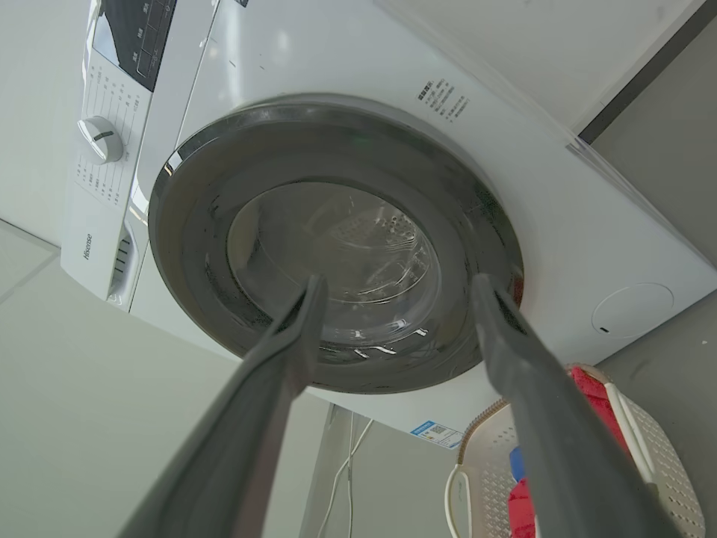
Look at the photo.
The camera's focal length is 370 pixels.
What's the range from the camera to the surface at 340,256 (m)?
0.567 m
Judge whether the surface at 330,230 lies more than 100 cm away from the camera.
No
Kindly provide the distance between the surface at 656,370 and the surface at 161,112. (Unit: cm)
75.8 cm
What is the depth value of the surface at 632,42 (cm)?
75.5 cm
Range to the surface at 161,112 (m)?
0.437 m
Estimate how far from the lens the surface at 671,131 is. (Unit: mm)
681 mm
